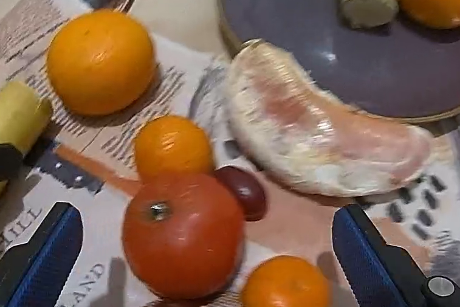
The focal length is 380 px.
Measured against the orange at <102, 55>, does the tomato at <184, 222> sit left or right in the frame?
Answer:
right
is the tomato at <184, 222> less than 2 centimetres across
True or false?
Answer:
false
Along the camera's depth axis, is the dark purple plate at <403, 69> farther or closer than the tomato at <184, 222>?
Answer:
farther
